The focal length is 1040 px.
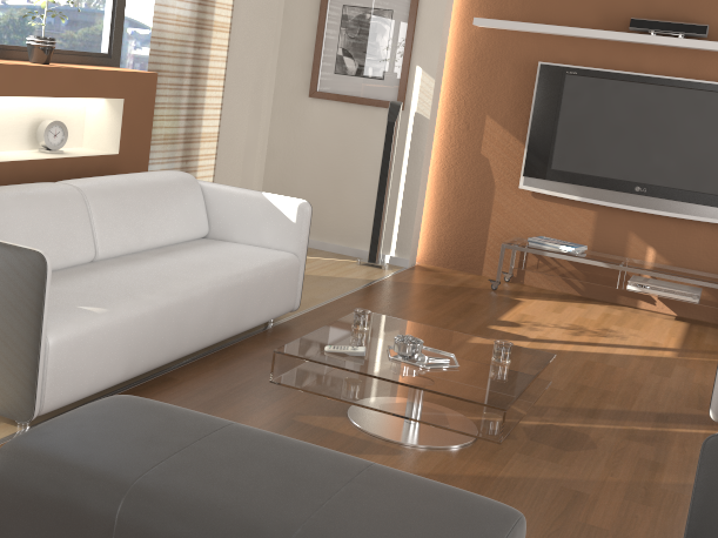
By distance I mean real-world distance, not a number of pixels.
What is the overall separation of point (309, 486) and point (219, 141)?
4724mm

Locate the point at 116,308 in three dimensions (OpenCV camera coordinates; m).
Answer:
(-0.92, 0.15, 3.94)

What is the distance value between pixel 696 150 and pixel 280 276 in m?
3.15

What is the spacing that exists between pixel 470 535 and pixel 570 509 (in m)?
1.23

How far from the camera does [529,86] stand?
7.29m

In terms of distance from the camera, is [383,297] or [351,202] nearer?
[383,297]

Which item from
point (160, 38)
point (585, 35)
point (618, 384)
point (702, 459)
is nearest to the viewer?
point (702, 459)

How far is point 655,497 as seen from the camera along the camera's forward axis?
390 cm

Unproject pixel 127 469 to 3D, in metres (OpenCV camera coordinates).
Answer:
(-0.58, 0.50, 2.61)

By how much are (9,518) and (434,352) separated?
6.63 feet

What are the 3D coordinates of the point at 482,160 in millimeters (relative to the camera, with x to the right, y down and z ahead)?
(876, -777, 7483)

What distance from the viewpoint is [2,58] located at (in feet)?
17.0

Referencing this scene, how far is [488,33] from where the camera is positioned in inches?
289

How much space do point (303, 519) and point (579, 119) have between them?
16.9 feet

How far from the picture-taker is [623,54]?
7.04 meters

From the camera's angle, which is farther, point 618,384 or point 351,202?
point 351,202

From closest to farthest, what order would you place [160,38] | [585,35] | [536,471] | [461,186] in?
[536,471] < [160,38] < [585,35] < [461,186]

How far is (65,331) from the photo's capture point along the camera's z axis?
362 cm

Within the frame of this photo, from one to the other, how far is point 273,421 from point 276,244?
1616mm

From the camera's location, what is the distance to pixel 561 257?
6.94 meters

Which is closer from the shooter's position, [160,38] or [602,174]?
[160,38]

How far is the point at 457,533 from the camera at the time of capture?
2534mm

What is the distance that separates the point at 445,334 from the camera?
15.0 ft
